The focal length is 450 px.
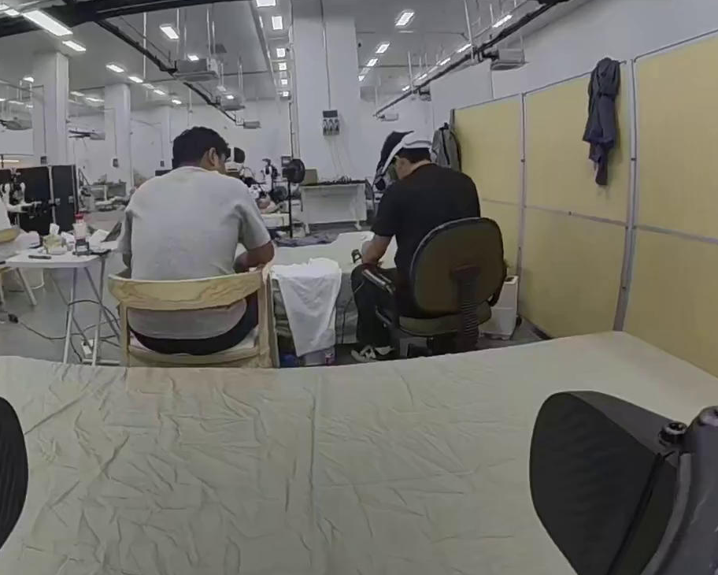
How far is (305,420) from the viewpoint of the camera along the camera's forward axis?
0.988m

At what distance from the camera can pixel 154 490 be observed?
2.340 feet

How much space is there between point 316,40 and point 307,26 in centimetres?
28.6

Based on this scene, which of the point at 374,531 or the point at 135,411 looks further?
the point at 135,411

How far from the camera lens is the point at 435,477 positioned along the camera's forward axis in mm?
796

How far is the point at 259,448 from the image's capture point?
0.877m

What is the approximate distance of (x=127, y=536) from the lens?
1.944 feet

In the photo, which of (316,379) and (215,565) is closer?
(215,565)

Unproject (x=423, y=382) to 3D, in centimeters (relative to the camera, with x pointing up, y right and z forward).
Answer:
(-24.8, 16.8, 115.8)

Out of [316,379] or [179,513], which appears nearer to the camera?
[179,513]

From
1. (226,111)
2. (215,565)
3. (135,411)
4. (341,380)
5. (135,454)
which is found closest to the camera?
(215,565)

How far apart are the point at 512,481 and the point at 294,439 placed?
43.4 cm

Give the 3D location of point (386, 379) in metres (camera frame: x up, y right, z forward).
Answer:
(-0.242, 0.077, 1.182)

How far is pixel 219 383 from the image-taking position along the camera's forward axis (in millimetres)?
1133

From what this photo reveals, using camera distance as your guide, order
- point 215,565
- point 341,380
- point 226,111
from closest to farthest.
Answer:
point 215,565
point 341,380
point 226,111

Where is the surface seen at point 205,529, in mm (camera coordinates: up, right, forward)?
(-402, -222, 641)

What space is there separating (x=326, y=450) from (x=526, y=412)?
0.454 m

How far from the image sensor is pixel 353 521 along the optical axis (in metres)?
0.690

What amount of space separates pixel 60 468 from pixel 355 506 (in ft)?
1.814

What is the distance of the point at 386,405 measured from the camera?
105.7 cm

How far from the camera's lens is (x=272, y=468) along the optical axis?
2.683ft

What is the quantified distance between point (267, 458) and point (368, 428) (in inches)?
8.85

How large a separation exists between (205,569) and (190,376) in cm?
65.9
